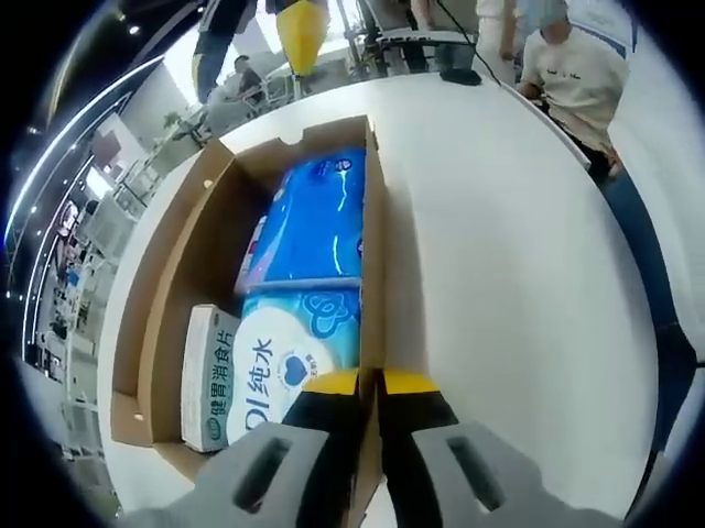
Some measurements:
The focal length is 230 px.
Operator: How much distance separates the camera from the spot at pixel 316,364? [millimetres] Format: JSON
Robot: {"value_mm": 113}
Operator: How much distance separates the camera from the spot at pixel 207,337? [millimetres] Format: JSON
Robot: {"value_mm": 138}
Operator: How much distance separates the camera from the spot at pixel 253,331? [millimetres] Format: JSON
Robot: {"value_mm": 130}
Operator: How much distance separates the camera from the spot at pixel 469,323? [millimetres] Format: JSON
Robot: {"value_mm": 160}
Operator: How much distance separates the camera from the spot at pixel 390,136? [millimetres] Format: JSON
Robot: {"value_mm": 294}
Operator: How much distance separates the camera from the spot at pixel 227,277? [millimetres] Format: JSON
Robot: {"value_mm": 194}
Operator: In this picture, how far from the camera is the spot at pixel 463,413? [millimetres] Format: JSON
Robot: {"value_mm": 131}
